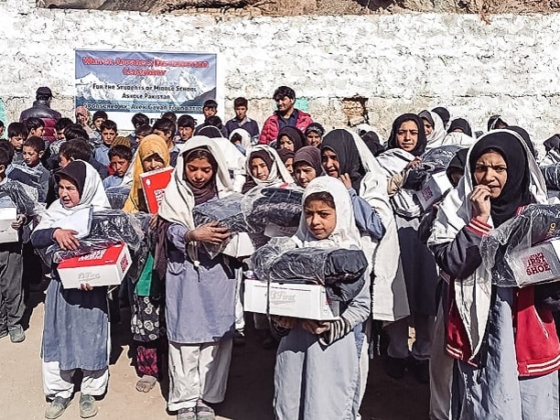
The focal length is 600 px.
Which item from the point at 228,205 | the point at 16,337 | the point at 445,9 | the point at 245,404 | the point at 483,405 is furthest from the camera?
the point at 445,9

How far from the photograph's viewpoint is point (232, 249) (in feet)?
10.0

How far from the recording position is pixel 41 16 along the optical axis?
8.02 meters

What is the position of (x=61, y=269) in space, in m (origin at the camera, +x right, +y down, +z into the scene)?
(-1.09, 0.30, 2.96)

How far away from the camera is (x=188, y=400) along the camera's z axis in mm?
3360

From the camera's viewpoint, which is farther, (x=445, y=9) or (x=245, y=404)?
(x=445, y=9)

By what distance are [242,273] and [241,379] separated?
999mm

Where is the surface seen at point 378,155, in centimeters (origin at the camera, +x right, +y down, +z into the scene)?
(73, -41, 452)

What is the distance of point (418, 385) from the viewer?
3.92m

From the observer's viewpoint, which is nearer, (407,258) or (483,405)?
(483,405)

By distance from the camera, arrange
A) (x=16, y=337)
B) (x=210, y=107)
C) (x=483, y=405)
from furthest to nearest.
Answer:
1. (x=210, y=107)
2. (x=16, y=337)
3. (x=483, y=405)

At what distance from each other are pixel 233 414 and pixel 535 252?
2.03 metres

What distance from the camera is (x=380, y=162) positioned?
13.5 ft

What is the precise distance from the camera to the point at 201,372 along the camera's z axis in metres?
3.35

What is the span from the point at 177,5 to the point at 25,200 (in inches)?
327

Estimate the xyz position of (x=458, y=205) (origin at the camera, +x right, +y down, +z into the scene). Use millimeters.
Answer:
(730, -19, 2500)

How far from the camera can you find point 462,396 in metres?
2.59

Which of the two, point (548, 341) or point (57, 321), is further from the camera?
point (57, 321)

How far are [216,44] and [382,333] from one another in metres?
5.47

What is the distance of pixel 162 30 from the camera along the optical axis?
8.29 m

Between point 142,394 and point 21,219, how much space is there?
145cm

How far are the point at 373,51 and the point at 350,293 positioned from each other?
6.72m

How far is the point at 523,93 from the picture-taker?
869cm
